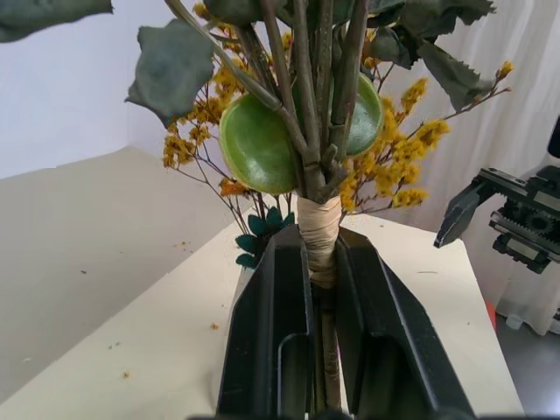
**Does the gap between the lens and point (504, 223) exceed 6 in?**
Yes.

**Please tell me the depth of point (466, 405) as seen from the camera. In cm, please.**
5.3 cm.

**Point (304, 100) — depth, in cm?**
7.8 cm.

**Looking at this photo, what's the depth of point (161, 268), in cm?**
42.1 cm.

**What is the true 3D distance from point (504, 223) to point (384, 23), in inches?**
7.6 in.

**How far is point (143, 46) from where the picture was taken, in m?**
0.076 m.

